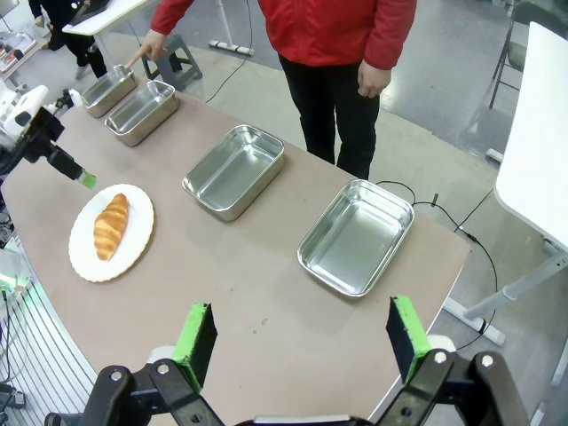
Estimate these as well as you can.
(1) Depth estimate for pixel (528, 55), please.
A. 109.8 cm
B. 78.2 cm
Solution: B
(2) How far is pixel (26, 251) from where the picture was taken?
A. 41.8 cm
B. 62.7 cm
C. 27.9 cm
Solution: B
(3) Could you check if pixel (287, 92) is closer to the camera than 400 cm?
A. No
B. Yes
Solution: B
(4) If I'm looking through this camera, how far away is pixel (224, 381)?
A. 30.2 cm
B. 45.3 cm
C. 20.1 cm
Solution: B
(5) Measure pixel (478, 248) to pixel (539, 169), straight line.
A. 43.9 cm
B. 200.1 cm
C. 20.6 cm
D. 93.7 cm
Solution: D
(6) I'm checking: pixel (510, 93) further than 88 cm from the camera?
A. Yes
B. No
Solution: A
